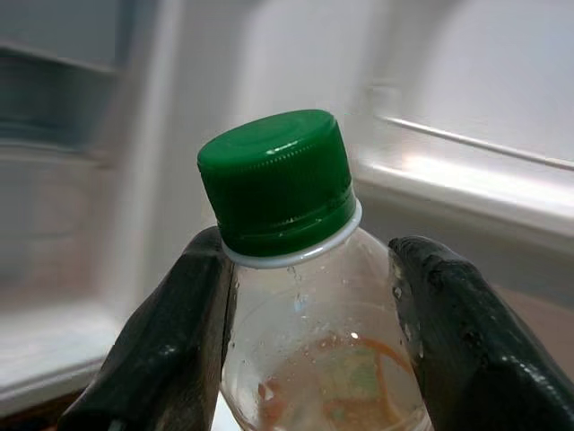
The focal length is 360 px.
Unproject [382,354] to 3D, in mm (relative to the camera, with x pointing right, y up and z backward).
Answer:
(24, -36, -90)

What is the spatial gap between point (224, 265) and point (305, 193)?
2.3cm

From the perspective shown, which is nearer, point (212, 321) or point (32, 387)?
point (212, 321)

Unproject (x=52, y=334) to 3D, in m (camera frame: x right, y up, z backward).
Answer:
(-0.282, -0.147, -0.429)

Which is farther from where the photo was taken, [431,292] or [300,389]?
[300,389]

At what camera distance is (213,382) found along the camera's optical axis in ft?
0.25

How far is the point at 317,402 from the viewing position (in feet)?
0.32

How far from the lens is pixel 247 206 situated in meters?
0.07

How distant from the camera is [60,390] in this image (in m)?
0.36

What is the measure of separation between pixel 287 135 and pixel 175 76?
376 mm

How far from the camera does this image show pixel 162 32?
1.228ft

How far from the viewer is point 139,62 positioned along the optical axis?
1.220 feet

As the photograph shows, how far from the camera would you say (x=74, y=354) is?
1.342 ft

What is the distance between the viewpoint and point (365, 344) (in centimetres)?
9.0

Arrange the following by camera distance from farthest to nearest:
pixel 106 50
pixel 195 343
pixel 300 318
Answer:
pixel 106 50, pixel 300 318, pixel 195 343

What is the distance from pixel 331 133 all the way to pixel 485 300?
41 millimetres

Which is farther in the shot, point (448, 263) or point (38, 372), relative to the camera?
point (38, 372)

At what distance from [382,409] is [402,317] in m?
0.03

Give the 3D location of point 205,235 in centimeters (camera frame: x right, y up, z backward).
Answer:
(-1.9, -0.6, -8.6)

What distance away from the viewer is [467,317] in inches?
2.44

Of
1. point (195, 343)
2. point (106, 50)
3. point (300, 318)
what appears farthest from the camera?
point (106, 50)

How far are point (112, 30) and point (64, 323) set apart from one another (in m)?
0.35

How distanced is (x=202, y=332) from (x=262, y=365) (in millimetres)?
41
